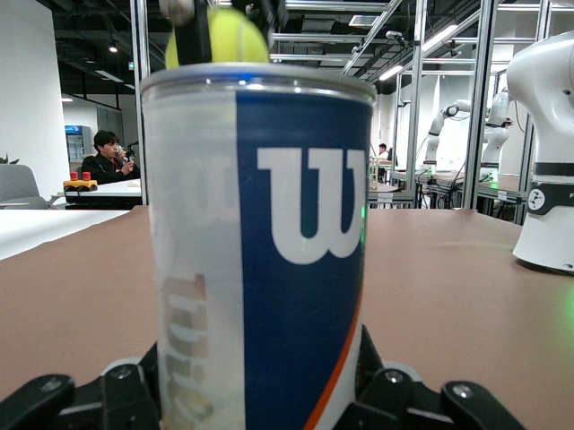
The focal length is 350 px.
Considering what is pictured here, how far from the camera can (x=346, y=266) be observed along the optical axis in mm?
100

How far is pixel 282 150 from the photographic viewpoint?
85 mm

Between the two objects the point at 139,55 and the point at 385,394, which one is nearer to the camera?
the point at 385,394

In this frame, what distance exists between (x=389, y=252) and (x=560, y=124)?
13.76 inches

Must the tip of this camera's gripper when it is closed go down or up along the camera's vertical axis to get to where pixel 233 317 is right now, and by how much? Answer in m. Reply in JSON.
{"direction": "up", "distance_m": 0.036}

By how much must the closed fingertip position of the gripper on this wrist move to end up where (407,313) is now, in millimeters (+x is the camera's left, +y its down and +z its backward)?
(-156, 54, -264)

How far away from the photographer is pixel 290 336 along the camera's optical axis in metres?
0.095

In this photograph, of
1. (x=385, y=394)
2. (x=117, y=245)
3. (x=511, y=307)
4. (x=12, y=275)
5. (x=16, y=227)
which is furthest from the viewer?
(x=16, y=227)

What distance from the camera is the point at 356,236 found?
0.332ft

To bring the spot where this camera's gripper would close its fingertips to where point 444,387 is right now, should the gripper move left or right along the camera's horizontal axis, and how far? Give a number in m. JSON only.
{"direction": "right", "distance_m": 0.059}

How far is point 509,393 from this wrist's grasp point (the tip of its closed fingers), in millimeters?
238

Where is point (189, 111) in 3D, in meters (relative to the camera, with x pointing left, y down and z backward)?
(0.024, -0.026, -0.084)

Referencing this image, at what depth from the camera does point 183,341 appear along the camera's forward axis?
0.324ft

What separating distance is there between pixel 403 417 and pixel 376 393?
0.041 ft

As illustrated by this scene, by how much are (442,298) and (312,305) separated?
432 mm

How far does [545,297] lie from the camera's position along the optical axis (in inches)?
18.59

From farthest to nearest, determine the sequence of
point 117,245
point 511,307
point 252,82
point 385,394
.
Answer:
point 117,245 → point 511,307 → point 385,394 → point 252,82

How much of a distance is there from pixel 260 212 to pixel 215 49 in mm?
100

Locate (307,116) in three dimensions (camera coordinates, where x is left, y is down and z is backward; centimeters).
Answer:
(-0.4, -2.5, -8.5)

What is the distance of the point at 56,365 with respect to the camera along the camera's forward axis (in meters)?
0.318

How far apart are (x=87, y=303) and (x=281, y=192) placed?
1.525 ft

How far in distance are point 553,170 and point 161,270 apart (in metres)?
0.659

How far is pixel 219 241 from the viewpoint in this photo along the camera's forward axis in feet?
0.293

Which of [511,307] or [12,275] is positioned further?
[12,275]

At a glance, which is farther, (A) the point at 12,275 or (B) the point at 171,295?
(A) the point at 12,275

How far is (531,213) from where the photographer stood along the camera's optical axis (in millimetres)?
594

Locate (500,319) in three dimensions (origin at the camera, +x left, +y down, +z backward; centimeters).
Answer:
(-25.0, 12.0, -41.0)
